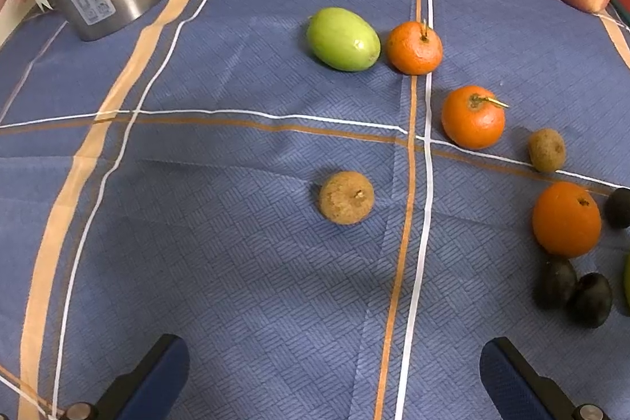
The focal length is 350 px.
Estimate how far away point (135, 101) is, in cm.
21.9
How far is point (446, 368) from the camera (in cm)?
15.1
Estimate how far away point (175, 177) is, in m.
0.194
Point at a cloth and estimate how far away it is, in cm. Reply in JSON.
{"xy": [124, 186], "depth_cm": 19.5}
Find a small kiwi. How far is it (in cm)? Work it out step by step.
Location: (346, 197)
Edges: (319, 198), (374, 198)
Apparent size = 374 - 319 = 55 px
Real size ~ 2.6 cm
Depth = focal length * real size / apparent size = 350 * 2.6 / 55 = 16.5 cm
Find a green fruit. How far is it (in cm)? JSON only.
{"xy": [342, 40], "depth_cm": 18.9}
